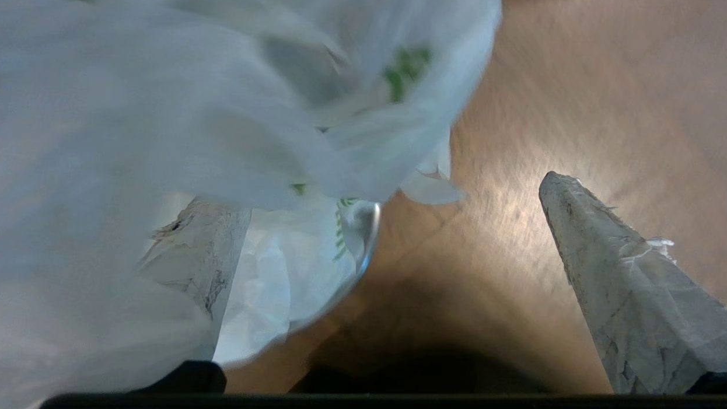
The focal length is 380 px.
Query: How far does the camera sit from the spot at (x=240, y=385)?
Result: It's about 66.8 cm away.
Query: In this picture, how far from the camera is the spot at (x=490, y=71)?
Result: It's 47.4 cm away.
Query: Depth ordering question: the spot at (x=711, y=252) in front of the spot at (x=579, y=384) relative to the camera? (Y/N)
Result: Y
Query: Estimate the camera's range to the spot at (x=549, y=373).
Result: The camera is 72.0 cm from the spot at (x=549, y=373).
